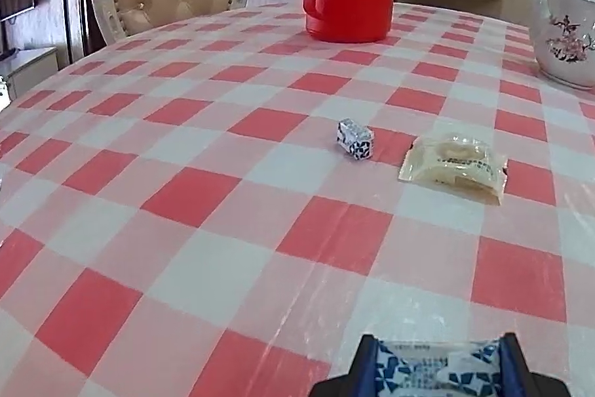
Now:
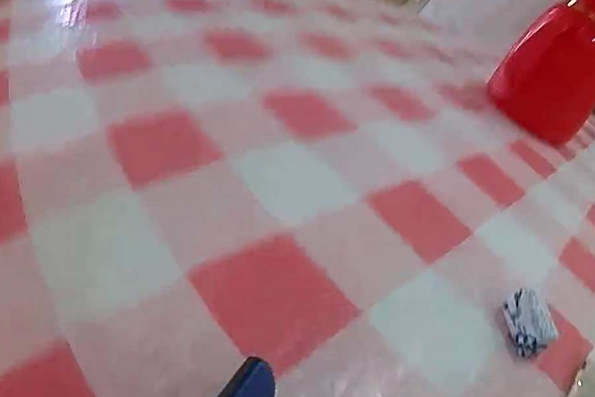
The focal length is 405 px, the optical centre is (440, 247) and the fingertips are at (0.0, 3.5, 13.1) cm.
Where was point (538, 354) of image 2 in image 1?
[369, 152]
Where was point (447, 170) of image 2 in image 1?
[283, 92]
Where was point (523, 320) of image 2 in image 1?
[346, 137]
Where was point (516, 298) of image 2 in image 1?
[340, 130]
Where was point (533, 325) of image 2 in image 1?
[353, 136]
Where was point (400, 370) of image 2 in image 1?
[272, 194]
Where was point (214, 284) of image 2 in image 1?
[155, 204]
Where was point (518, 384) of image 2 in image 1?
[359, 173]
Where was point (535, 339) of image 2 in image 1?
[357, 143]
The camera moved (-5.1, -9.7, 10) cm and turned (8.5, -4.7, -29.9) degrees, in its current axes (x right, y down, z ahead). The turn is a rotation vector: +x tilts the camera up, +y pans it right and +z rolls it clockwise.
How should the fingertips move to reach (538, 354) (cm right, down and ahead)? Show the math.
Match in image 1: (369, 152)
Lens distortion: small
With the camera's turn undone = (369, 152) rotated by (-8.5, 4.7, 29.9) degrees = (443, 198)
Shift in y = 198 - 354 = -156 px
Pixels from centre = 198 - 247 = -49 px
Depth = (focal length × move down - pixels from centre × move ahead) / shift = (405 × (-9.7) - (-49) × 10) / (-156) = (-3928.5 - (-490)) / (-156) = -3438.5 / (-156) = 22.0 cm
Right of the camera ≈ 5.6 cm
Down from the camera ≈ 6.1 cm
From the fingertips = (right, down, depth) - fingertips = (5.6, 6.1, 22.0) - (0.0, 3.5, 13.1) = (5.6, 2.6, 8.9) cm
Between the fingers? no
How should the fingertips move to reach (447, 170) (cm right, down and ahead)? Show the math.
Match in image 1: (283, 92)
Lens distortion: too large to triangulate
Estimated depth ≈ 30.7 cm
Right of the camera = (x - centre x) × depth / focal length = (447 - 440) × 30.7 / 405 = 0.5 cm
Down from the camera = (y - centre y) × depth / focal length = (170 - 247) × 30.7 / 405 = -5.8 cm
From the fingertips = (right, down, depth) - fingertips = (0.5, -5.8, 30.7) - (0.0, 3.5, 13.1) = (0.5, -9.3, 17.6) cm
Between the fingers? no
